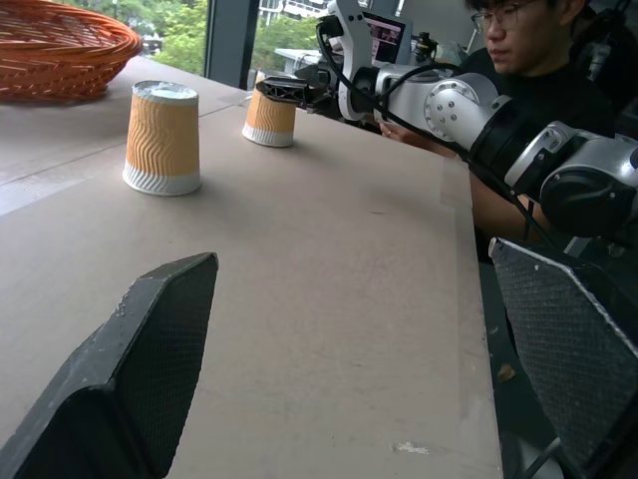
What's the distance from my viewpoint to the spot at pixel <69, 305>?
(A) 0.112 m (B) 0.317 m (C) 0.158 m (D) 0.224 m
D
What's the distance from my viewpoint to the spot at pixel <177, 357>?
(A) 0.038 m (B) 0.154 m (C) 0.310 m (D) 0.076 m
D
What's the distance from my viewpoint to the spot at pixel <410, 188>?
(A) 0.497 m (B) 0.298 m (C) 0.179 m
A
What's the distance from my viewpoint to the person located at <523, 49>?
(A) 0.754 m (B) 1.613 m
A
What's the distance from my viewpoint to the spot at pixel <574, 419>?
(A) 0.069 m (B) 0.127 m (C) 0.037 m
A
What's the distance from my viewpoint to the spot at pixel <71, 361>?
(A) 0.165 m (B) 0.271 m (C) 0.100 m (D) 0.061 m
D
